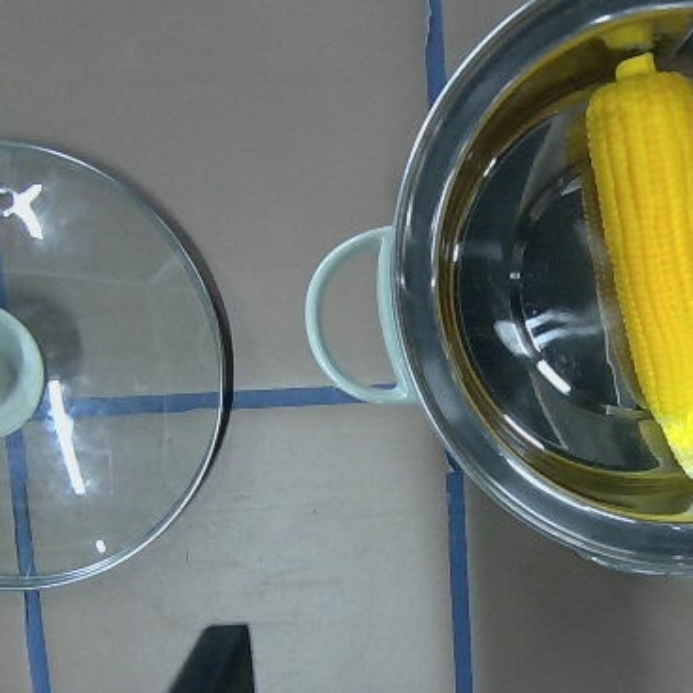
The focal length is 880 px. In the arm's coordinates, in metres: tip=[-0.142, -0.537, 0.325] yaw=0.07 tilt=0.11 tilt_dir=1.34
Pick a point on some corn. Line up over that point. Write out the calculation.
Corn: pixel (648, 140)
Where the gripper would land: (477, 481)
Offset right in the picture ≈ 0.074 m
Offset up in the picture ≈ 0.138 m
Picture right, in the arm's axes = (cos(yaw), sin(yaw)) = (cos(0.07), sin(0.07)) = (0.998, 0.070)
Picture up, in the arm's axes = (-sin(yaw), cos(yaw)) = (-0.070, 0.998)
Move = offset right × picture right + offset up × picture up = 0.074 × (0.998, 0.070) + 0.138 × (-0.070, 0.998) = (0.064, 0.143) m
Target = tip + move = (-0.142, -0.537) + (0.064, 0.143) = (-0.078, -0.394) m
Length of the move = √(0.064² + 0.143²) = 0.157 m
Lined up to begin with (within 0.02 m)? 0.157 ≥ 0.02, so no
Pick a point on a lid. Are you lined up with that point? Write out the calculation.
Lid: pixel (32, 341)
Where the gripper would land: (477, 481)
Offset right in the picture ≈ -0.218 m
Offset up in the picture ≈ 0.057 m
Picture right, in the arm's axes = (cos(yaw), sin(yaw)) = (cos(0.07), sin(0.07)) = (0.998, 0.070)
Picture up, in the arm's axes = (-sin(yaw), cos(yaw)) = (-0.070, 0.998)
Move = offset right × picture right + offset up × picture up = -0.218 × (0.998, 0.070) + 0.057 × (-0.070, 0.998) = (-0.222, 0.042) m
Target = tip + move = (-0.142, -0.537) + (-0.222, 0.042) = (-0.364, -0.495) m
Length of the move = √((-0.222)² + 0.042²) = 0.226 m
Lined up (within 0.02 m)? 0.226 ≥ 0.02, so no
